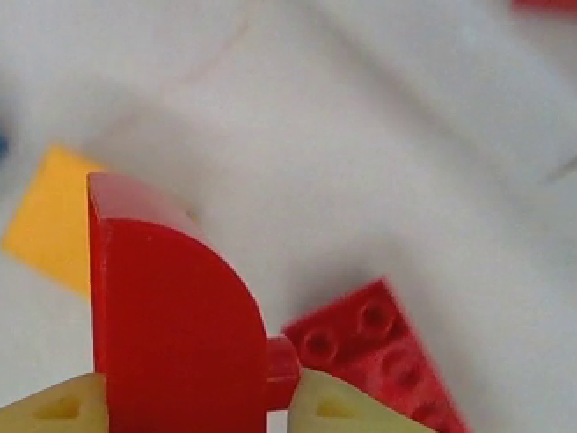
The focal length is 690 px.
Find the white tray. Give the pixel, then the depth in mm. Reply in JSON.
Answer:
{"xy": [438, 43], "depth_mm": 168}

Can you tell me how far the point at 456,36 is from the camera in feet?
0.543

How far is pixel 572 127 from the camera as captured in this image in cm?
16.4

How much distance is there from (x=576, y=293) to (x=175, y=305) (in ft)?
0.524

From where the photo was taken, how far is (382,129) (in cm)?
20.6

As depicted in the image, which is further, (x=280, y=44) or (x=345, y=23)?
(x=280, y=44)

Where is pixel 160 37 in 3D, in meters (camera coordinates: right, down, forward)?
(-0.039, -0.054, 0.204)

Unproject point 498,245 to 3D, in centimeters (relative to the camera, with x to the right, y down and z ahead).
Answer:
(5.9, 0.8, 20.8)

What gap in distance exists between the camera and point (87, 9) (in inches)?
7.99

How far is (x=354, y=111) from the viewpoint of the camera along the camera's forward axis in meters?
0.206

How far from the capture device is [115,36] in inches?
8.01

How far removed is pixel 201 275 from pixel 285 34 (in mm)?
140

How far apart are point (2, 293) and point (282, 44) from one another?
114 millimetres

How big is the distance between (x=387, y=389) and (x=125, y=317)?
4.85 inches

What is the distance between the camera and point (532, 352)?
0.685 feet

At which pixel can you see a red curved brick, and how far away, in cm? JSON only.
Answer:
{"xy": [175, 340], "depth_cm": 8.0}

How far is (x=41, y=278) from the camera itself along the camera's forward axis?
20.4 cm

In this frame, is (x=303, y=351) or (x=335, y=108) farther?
(x=335, y=108)
